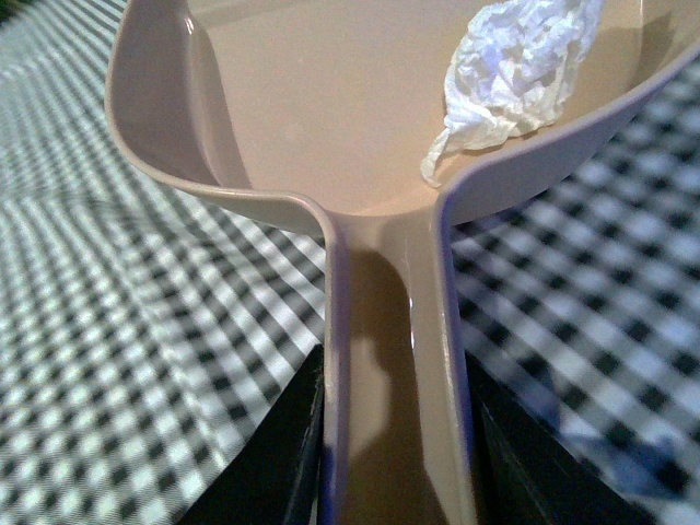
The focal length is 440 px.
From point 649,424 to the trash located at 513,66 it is 142 mm.
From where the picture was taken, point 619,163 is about 233 mm away.
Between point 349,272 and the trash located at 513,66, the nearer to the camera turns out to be point 349,272.
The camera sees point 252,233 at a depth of 293 mm.
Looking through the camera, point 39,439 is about 255 mm away.
